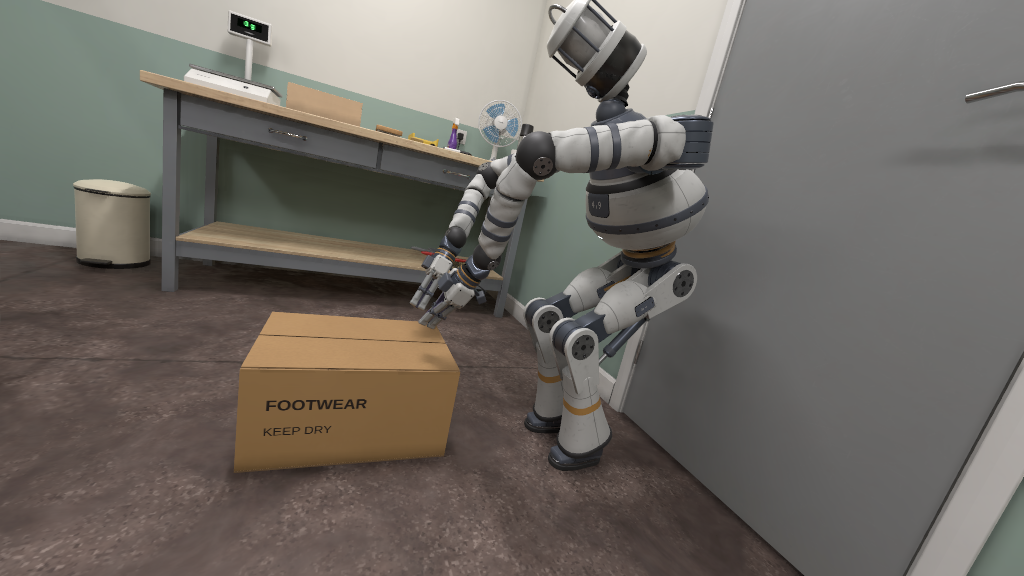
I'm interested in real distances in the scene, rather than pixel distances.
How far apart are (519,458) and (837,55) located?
1286 mm

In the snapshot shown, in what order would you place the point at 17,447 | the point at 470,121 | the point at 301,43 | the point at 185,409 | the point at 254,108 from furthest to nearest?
the point at 470,121, the point at 301,43, the point at 254,108, the point at 185,409, the point at 17,447

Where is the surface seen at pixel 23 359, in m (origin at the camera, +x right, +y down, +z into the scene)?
(-1.318, 0.193, 1.023)

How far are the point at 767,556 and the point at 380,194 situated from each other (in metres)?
2.415

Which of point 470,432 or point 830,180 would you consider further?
point 470,432

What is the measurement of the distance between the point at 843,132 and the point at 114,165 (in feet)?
9.717

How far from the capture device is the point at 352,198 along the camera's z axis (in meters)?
2.347

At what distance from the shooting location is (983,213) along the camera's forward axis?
670 mm

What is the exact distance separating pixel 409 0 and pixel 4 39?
5.918 feet

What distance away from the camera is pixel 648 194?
0.882m

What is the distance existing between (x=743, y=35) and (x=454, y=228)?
1.043 metres

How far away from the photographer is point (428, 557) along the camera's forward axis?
0.720 m

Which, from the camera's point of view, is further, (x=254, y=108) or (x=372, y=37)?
(x=372, y=37)

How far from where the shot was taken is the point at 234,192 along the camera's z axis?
2.118 m

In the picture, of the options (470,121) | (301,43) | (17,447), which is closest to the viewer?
(17,447)

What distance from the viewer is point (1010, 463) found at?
606 mm

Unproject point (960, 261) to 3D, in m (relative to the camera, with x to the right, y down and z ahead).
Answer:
(0.815, -0.048, 0.689)

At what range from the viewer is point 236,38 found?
1943mm

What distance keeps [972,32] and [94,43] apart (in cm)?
306.7

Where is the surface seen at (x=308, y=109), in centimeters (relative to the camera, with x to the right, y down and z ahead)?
(-88.3, -77.5, 164.5)

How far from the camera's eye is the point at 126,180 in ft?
6.359

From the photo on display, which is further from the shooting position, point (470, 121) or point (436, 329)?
point (470, 121)

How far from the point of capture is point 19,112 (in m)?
1.738
